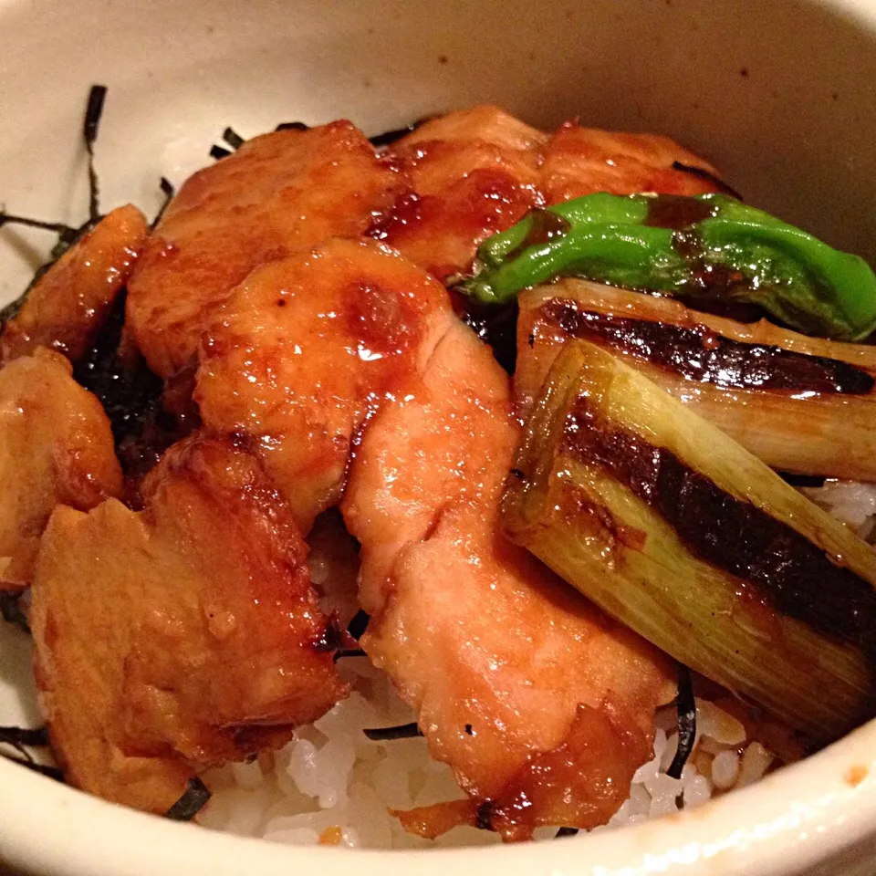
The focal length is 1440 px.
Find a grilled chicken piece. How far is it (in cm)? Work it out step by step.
Pixel: (488, 616)
Edges: (404, 397), (572, 824)
Span in the image = sqrt((572 - 404)^2 + (824 - 397)^2) = 459 px
Actual span ≈ 6.3 cm
Distance = focal length * actual span / span in the image = 1440 * 6.3 / 459 = 19.8 cm
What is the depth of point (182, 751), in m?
0.198
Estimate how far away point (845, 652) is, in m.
0.197
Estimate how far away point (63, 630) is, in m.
0.205
